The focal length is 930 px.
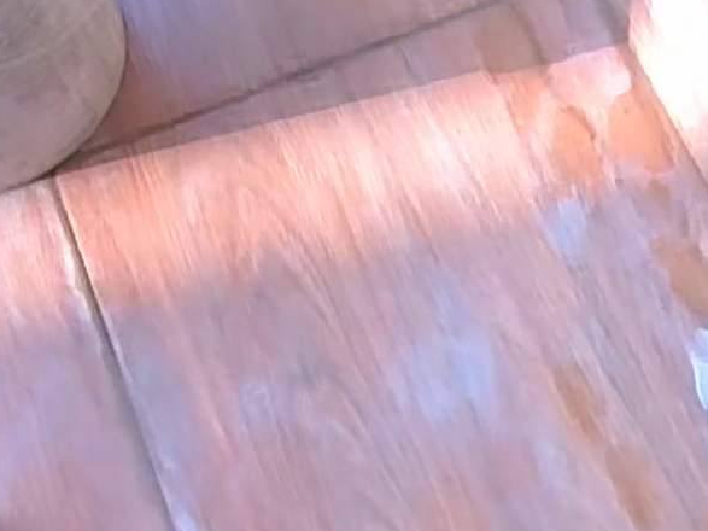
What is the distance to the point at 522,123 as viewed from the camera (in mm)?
533

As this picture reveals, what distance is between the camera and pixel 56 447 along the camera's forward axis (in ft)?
1.601

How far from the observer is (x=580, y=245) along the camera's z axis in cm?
51.8

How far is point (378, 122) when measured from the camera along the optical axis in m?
0.527

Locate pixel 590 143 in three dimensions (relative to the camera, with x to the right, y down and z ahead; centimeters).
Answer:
(13.3, -7.0, 53.2)

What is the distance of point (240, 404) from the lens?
0.494 meters

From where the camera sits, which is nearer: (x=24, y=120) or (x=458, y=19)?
(x=24, y=120)

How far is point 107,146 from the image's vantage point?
1.724ft

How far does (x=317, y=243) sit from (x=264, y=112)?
0.084 metres

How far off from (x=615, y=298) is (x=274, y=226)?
0.189 metres

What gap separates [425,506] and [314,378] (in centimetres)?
8.6

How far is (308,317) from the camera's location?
50.4 centimetres

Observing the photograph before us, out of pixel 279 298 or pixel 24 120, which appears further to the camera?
pixel 279 298

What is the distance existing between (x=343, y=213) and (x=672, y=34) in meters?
0.200

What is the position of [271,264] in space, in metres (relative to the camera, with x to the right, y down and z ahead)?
(-0.046, -0.001, 0.510)

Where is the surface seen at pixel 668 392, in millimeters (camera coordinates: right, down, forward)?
(165, 66, 505)

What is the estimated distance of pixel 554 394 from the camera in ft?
1.642

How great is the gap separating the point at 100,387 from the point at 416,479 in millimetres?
174

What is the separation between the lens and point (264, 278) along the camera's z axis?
507 mm

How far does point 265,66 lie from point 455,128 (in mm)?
116
